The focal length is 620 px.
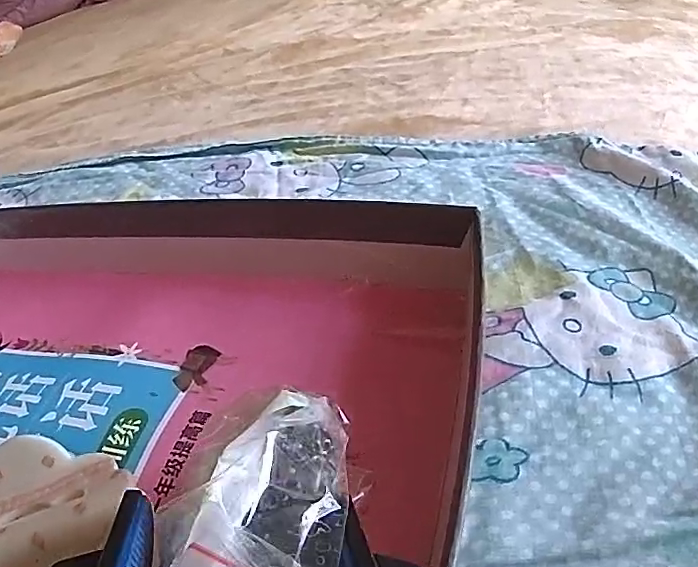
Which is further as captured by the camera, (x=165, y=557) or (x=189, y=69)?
(x=189, y=69)

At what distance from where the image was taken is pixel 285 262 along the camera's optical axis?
0.26 m

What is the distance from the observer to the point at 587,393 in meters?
0.20

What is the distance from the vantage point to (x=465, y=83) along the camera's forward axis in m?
0.47

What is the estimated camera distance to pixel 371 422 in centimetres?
19.6

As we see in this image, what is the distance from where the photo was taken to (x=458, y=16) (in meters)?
0.67

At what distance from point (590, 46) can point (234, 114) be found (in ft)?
1.25

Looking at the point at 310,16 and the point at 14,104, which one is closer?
the point at 14,104

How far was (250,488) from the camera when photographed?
10.0 centimetres

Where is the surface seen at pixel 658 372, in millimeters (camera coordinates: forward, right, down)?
(203, 115, 28)

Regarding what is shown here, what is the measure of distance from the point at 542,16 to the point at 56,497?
73.4cm

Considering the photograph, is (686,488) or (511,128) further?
(511,128)

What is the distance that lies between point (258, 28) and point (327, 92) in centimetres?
28.7

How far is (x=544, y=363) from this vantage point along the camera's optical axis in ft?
0.70

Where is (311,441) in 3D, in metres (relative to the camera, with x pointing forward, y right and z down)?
(0.110, -0.007, 0.029)

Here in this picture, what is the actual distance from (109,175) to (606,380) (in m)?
0.32

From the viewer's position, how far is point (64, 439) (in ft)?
0.63
